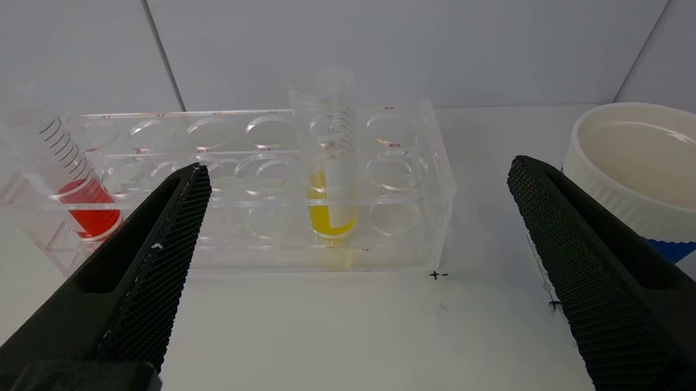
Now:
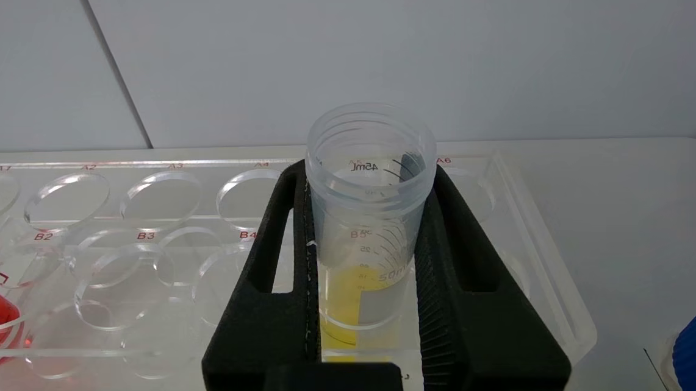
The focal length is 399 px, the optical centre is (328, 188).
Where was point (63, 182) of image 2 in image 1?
[142, 126]
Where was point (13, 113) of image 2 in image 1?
[98, 82]
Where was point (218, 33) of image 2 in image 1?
[244, 18]
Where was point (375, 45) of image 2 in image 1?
[354, 22]
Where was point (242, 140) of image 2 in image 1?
[262, 98]
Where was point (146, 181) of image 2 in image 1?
[198, 123]
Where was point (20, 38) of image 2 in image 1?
[109, 27]
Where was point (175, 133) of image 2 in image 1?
[213, 94]
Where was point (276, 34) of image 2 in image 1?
[284, 16]
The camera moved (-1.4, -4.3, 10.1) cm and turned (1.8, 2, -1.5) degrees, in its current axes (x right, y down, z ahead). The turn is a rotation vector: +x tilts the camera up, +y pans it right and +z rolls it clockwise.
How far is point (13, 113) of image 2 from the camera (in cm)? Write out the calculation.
Match in image 1: (98, 82)
Lens distortion: small
Corrected for the turn = (98, 82) rotated by (-1.8, -2, 1.5) degrees = (84, 87)
Parallax in x = 84 − 13 = 71 px
Pixels from centre = 84 − 328 = -244 px
Depth = (focal length × move right − pixels from centre × move ahead) / parallax = (399 × (-1.4) − (-244) × 10.1) / 71 = (-558.6 − (-2464.4)) / 71 = 1905.8 / 71 = 26.8 cm
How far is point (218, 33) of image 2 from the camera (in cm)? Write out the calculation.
Match in image 1: (244, 18)
Lens distortion: small
Corrected for the turn = (244, 18) rotated by (-1.8, -2, 1.5) degrees = (235, 29)
Parallax in x = 235 − 218 = 17 px
Pixels from centre = 235 − 328 = -93 px
Depth = (focal length × move right − pixels from centre × move ahead) / parallax = (399 × (-1.4) − (-93) × 10.1) / 17 = (-558.6 − (-939.3)) / 17 = 380.7 / 17 = 22.4 cm
